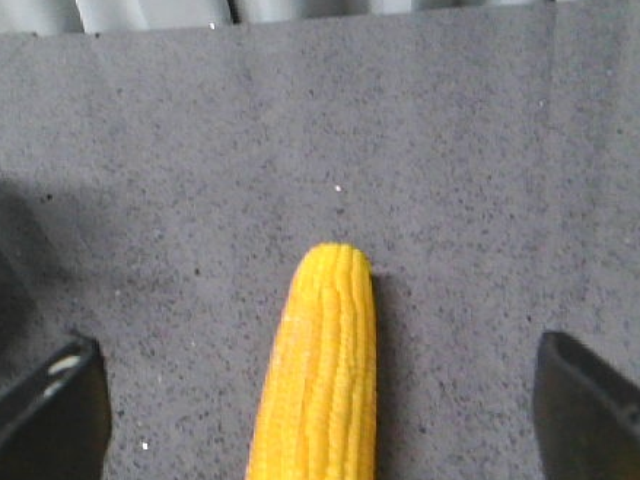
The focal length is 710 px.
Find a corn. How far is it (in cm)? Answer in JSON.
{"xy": [311, 455], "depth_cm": 27.7}
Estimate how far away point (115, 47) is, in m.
0.680
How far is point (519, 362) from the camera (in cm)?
35.4
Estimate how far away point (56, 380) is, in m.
0.090
